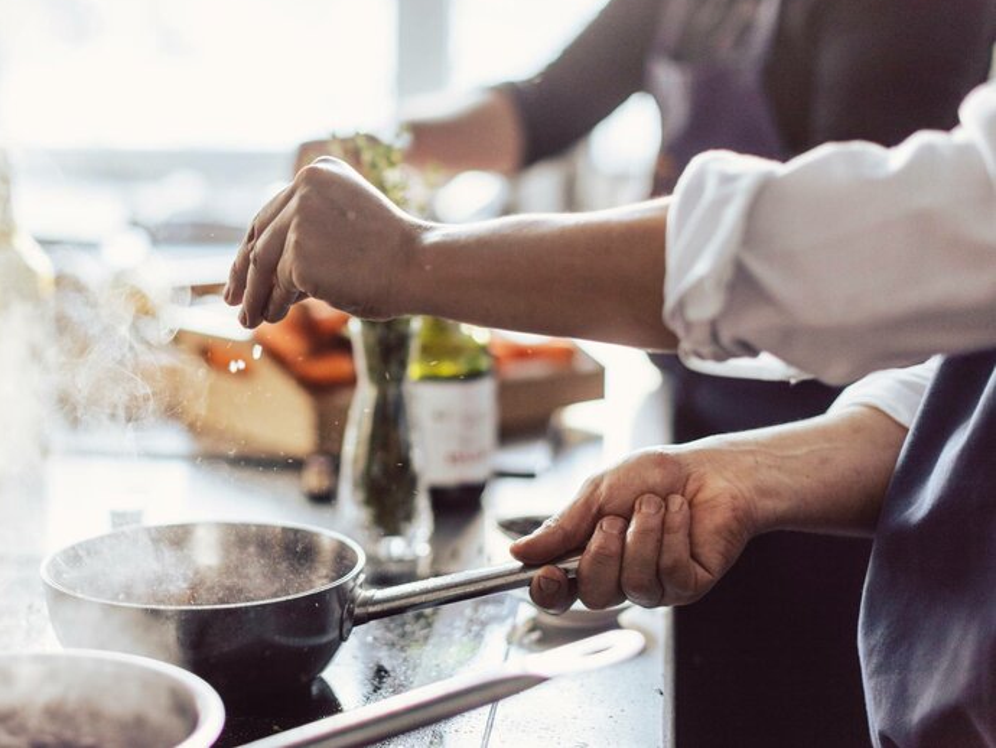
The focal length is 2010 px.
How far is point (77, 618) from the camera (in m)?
1.183
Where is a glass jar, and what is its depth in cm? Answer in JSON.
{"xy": [384, 458], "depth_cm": 155.0}
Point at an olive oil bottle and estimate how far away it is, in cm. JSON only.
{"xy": [5, 370], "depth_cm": 158.2}
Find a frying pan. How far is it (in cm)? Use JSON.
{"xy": [237, 597], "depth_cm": 129.7}
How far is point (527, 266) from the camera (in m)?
1.094
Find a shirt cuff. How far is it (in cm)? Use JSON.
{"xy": [708, 247], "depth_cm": 104.2}
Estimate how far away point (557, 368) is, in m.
1.953
